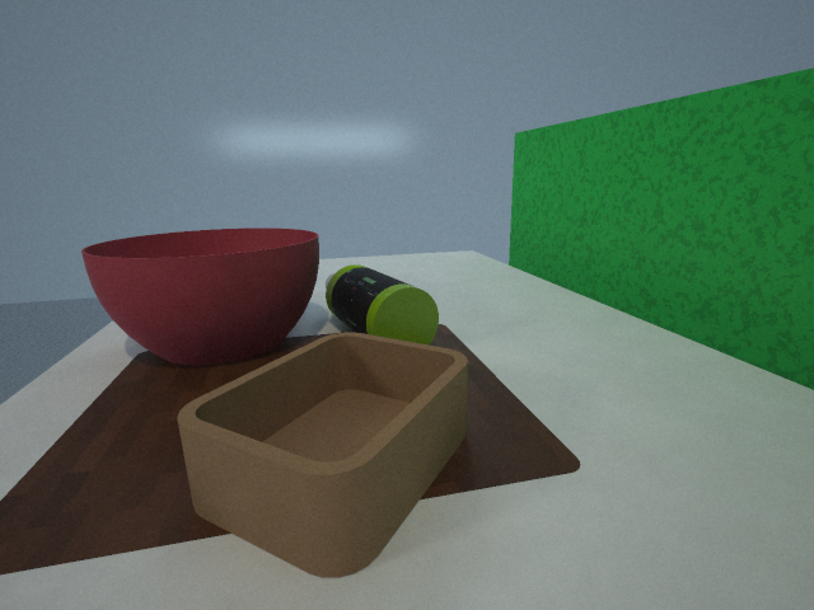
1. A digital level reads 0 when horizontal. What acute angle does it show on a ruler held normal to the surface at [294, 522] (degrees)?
0
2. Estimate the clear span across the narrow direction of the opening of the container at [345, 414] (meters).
0.092
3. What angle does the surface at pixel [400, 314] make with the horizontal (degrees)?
90
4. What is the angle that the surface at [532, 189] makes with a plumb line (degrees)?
0
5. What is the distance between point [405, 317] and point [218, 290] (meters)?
0.151
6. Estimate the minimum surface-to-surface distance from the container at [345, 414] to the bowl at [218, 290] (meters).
0.082
